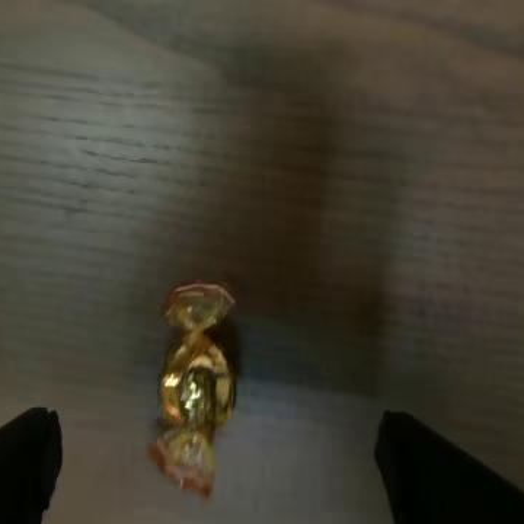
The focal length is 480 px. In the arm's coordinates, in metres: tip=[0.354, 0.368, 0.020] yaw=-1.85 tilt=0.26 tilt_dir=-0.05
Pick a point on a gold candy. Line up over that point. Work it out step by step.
Gold candy: at (195, 396)
Going straight down, the gripper lands at: (231, 374)
Gap right in the picture ≈ -0.008 m
Gap up in the picture ≈ -0.004 m
Picture right, in the arm's axes = (cos(yaw), sin(yaw)) = (cos(-1.85), sin(-1.85)) = (-0.276, -0.961)
Picture up, in the arm's axes = (-sin(yaw), cos(yaw)) = (0.961, -0.276)
Move = gap right · picture right + gap up · picture up = -0.008 · (-0.276, -0.961) + (-0.004) · (0.961, -0.276) = (-0.002, 0.009) m
Target = tip + move = (0.354, 0.368) + (-0.002, 0.009) = (0.352, 0.377) m
Length of the move = √((-0.002)² + 0.009²) = 0.009 m
Lined up already (within 0.02 m)? 0.009 < 0.02, so yes
